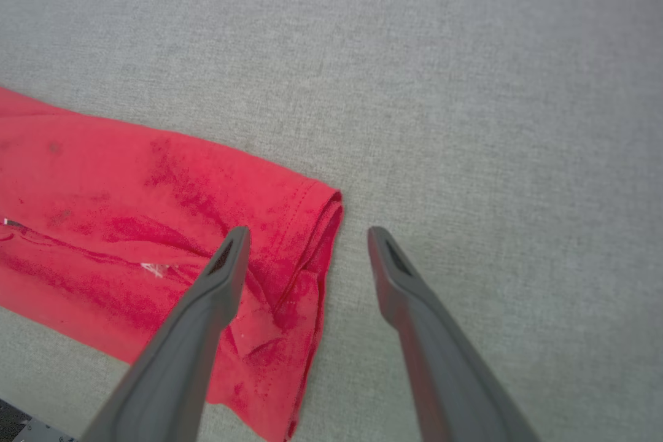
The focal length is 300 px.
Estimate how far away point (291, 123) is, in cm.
17.8
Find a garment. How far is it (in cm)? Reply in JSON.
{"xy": [98, 185], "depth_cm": 17.3}
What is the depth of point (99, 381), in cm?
17.6
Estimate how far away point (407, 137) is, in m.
0.17
